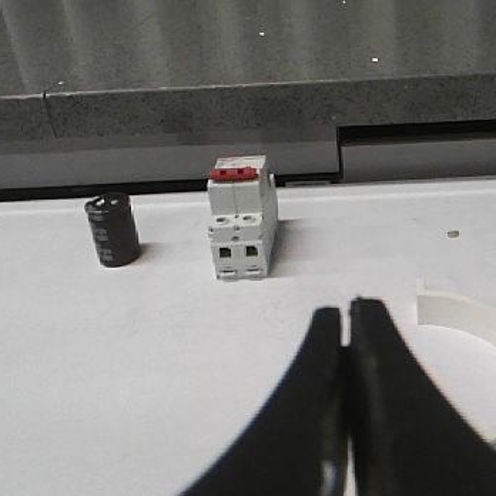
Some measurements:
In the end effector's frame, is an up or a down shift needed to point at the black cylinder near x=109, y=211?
down
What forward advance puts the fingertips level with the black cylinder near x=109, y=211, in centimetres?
about 34.6 centimetres
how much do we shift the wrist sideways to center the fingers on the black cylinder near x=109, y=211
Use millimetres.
168 millimetres left
